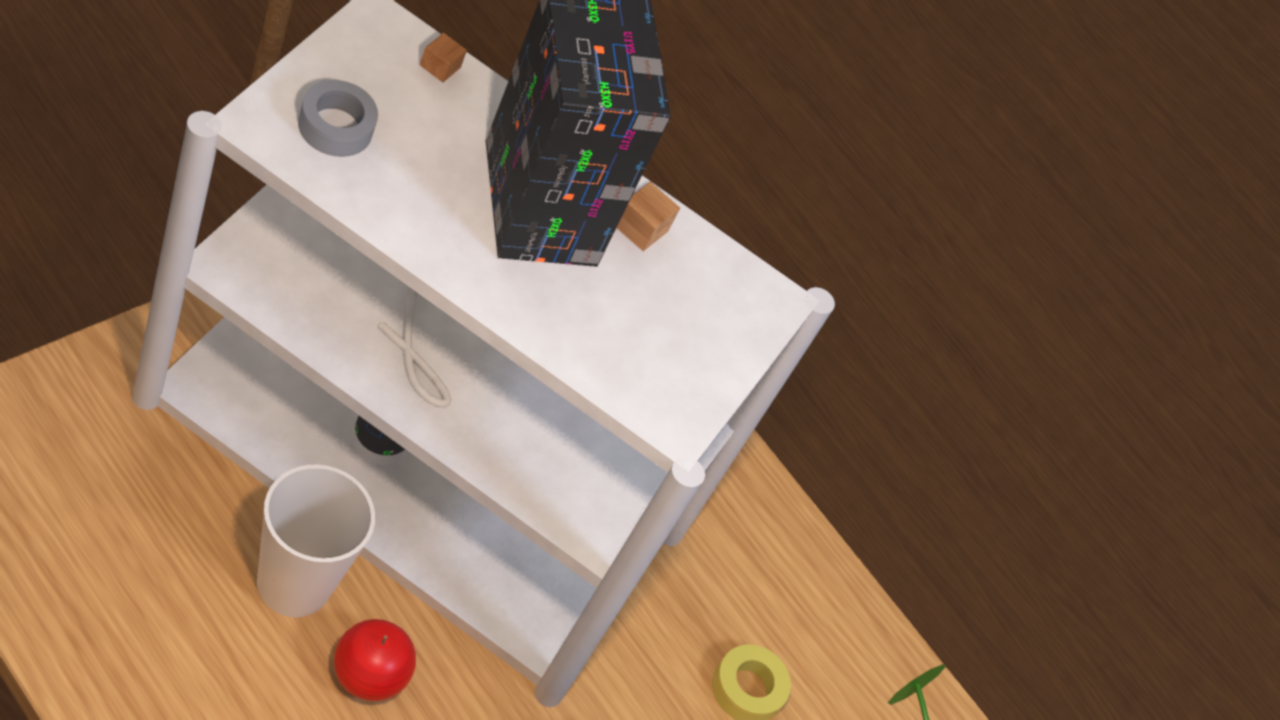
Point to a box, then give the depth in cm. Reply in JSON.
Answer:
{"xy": [575, 129], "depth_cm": 125.0}

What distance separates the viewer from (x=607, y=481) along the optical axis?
4.843ft

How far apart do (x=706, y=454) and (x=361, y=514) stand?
0.256 m

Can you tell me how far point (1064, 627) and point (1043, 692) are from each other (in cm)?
10.5

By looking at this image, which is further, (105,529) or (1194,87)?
(1194,87)

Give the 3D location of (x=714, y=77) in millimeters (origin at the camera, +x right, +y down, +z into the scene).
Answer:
(108, -408, 2970)

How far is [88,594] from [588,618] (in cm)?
36.8

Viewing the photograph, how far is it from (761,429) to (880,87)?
0.684m

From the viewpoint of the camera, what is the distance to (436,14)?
9.421 feet

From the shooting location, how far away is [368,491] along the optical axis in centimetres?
159.9

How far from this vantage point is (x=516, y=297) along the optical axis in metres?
1.339

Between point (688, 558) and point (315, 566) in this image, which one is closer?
point (315, 566)

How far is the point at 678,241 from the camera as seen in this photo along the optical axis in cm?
140.8

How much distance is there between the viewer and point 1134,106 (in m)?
3.218

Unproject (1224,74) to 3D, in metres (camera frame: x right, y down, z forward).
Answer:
(0.947, -0.462, 3.331)

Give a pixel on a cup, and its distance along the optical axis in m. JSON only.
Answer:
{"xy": [312, 528], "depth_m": 1.538}

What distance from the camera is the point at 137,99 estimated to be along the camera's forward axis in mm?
2629

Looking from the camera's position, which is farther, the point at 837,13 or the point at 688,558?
the point at 837,13

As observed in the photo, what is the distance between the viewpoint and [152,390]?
1.573 m
